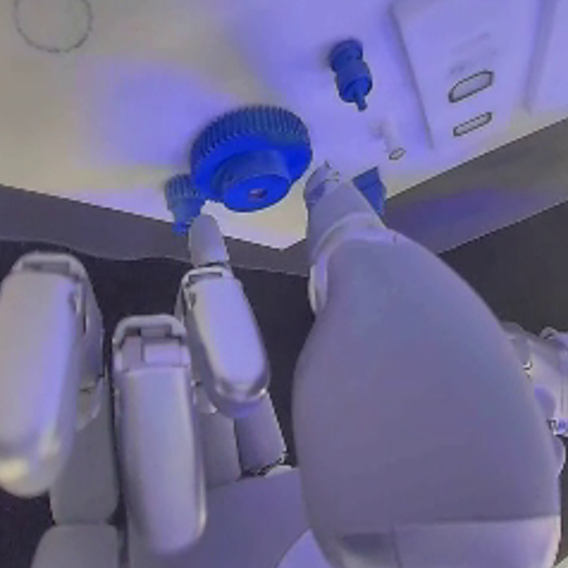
distance camera pixel (187, 39)
(in centimetres) Digits only. 9.1
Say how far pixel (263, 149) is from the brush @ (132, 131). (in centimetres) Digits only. Can't see any brush
Is pixel (187, 68) located more distant from the camera compared to pixel (278, 132)? (yes/no) No
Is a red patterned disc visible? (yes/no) No
